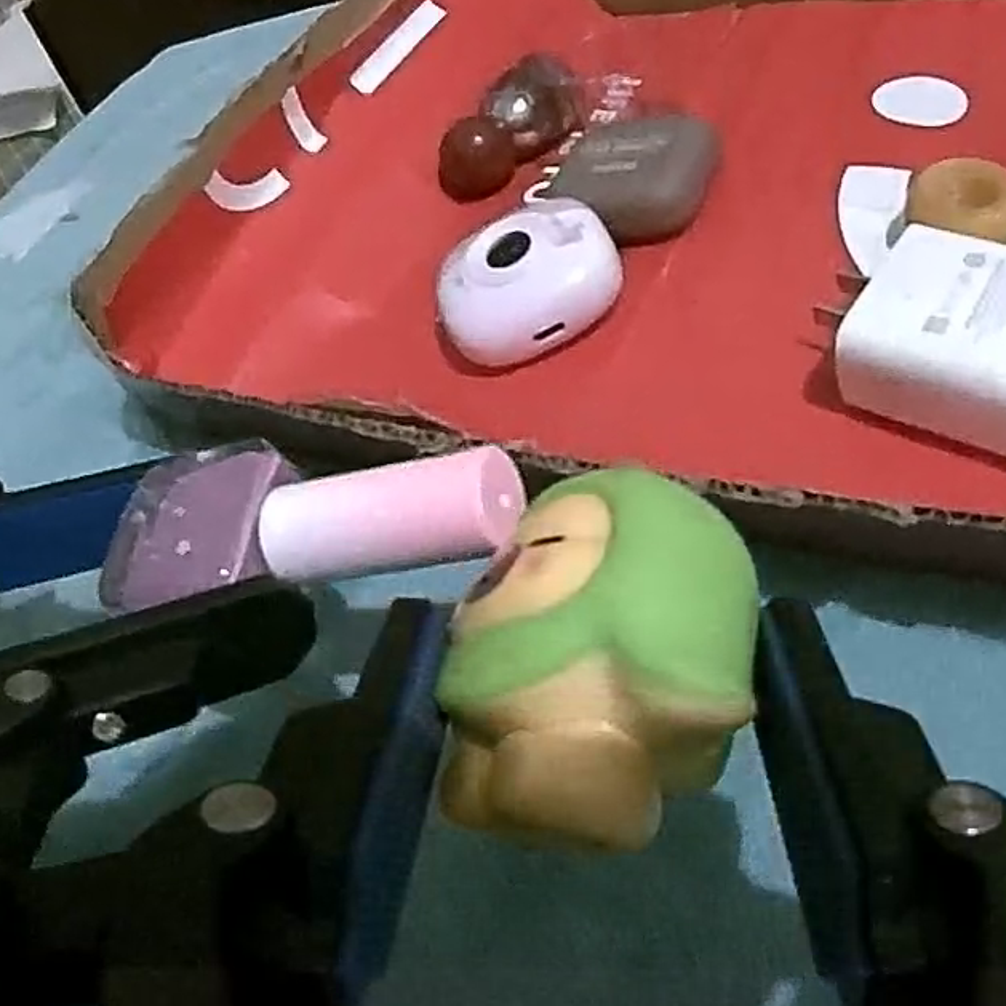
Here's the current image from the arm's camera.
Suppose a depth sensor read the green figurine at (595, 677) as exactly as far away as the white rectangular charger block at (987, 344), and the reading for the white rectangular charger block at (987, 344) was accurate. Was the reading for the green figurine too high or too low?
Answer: too high
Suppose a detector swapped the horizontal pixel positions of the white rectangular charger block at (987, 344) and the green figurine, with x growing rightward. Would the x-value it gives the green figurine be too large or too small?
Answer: too large
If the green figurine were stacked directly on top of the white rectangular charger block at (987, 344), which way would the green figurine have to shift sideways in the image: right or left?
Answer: right
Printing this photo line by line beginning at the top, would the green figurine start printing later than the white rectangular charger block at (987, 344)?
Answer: yes
